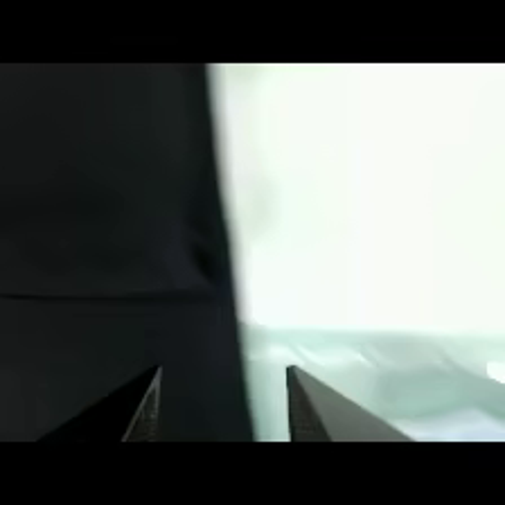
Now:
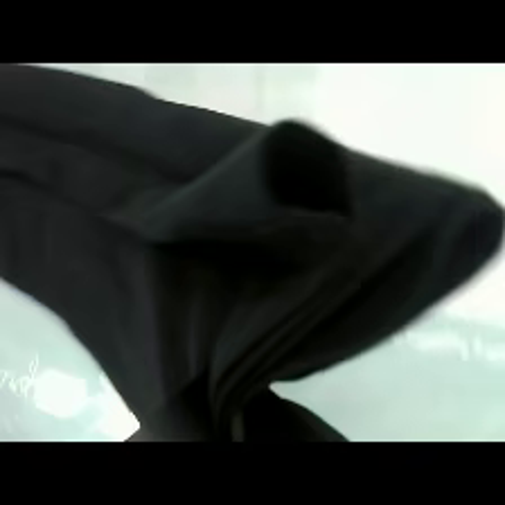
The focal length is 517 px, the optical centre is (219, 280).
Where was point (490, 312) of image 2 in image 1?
[258, 306]
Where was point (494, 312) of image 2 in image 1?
[262, 306]
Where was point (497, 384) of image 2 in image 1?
[285, 364]
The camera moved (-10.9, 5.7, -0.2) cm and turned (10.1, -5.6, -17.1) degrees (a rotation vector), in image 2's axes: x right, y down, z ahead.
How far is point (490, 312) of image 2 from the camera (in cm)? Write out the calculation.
Same point in image 1: (258, 306)
Lens distortion: small
With the camera's turn undone = (258, 306) rotated by (-10.1, 5.6, 17.1) degrees = (287, 417)
Parallax in x = 287 - 490 = -203 px
Pixels from centre = 287 - 219 = 68 px
Depth = (focal length · move right - pixels from centre · move ahead) / parallax = (517 · (-10.9) - 68 · (-0.2)) / (-203) = (-5635.3 - (-13.6)) / (-203) = -5621.7 / (-203) = 27.7 cm
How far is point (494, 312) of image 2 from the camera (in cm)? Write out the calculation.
Same point in image 1: (262, 306)
Lens distortion: small
With the camera's turn undone = (262, 306) rotated by (-10.1, 5.6, 17.1) degrees = (291, 419)
Parallax in x = 291 - 494 = -203 px
Pixels from centre = 291 - 219 = 72 px
Depth = (focal length · move right - pixels from centre · move ahead) / parallax = (517 · (-10.9) - 72 · (-0.2)) / (-203) = (-5635.3 - (-14.4)) / (-203) = -5620.9 / (-203) = 27.7 cm
